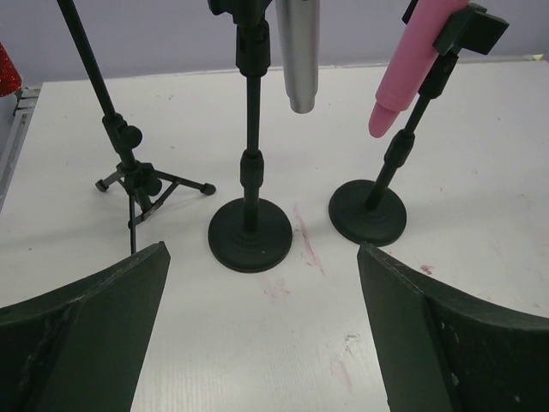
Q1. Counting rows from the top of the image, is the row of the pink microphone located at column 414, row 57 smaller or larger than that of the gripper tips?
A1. smaller

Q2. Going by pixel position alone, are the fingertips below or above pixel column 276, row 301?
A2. above

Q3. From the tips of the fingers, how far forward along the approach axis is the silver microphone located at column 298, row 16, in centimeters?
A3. 18.3 centimeters

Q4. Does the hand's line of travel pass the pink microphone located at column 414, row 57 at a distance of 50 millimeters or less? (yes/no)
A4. no

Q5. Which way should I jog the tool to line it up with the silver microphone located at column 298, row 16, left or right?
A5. right

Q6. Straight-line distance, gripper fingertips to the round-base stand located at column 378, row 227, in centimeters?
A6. 33.7 centimeters

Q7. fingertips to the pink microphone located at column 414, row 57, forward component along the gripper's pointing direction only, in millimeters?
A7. 178 millimeters

